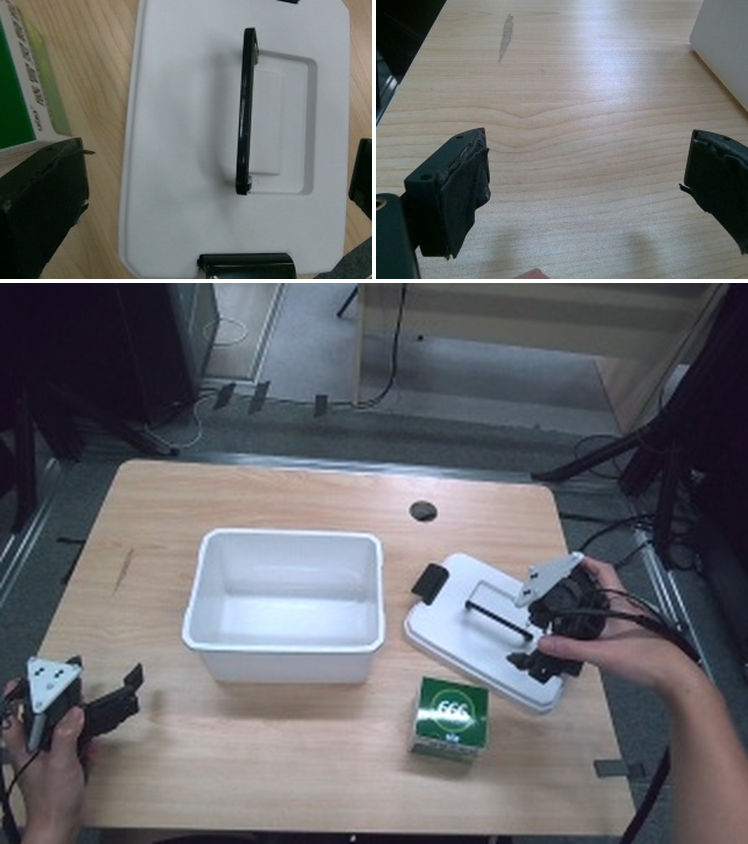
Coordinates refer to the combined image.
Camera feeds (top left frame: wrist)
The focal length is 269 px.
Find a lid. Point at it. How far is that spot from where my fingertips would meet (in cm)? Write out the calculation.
Where the fingertips would meet: pixel (217, 147), depth ≈ 11.2 cm
Lid: pixel (182, 137), depth ≈ 18.8 cm
Forward = object depth − fingertip depth = 18.8 − 11.2 = 7.6 cm
Right of the fingertips ≈ -1.8 cm
Down from the fingertips ≈ -0.2 cm
Total distance = √(forward² + right² + down²) = √(7.6² + (-1.8)² + (-0.2)²) = 7.8 cm
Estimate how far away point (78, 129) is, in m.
0.199
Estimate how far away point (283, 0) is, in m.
0.211
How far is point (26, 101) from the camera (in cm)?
12.7
